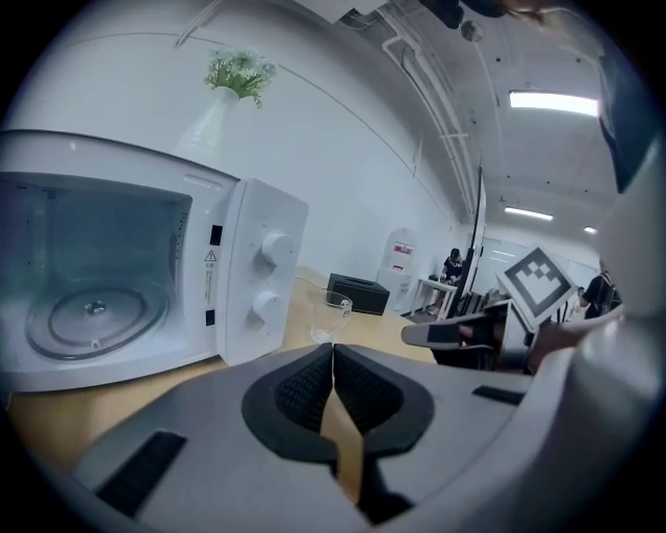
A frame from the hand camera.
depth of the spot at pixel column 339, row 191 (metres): 1.2
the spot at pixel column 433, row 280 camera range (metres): 3.1
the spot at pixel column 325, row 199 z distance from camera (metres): 1.1
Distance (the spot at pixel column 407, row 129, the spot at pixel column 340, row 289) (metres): 2.4
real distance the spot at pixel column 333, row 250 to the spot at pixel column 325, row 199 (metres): 0.4
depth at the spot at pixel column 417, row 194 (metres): 2.0
